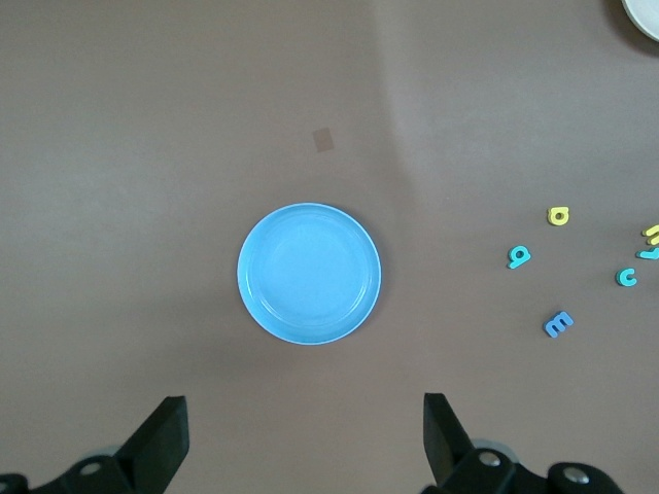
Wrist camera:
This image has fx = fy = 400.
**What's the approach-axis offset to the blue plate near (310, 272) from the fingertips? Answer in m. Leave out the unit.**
0.405

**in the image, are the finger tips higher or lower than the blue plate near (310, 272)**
lower

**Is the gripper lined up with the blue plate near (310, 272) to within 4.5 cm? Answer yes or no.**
yes

